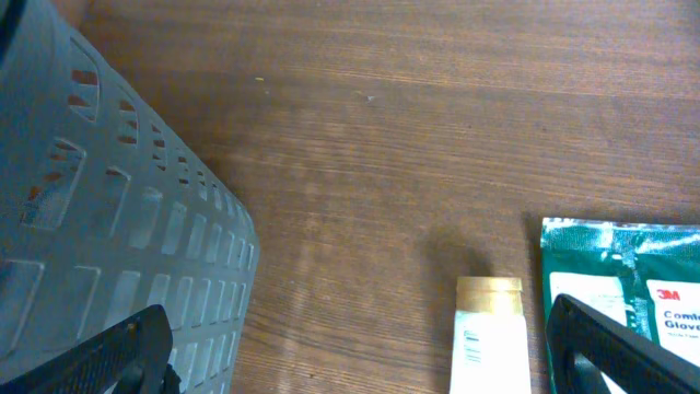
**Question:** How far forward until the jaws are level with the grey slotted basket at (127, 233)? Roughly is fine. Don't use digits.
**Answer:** Five centimetres.

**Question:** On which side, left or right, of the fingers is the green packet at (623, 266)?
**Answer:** Right.

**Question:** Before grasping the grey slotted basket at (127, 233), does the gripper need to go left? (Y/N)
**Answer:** Y.

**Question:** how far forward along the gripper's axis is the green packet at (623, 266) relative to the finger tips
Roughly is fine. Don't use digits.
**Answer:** Sixteen centimetres.

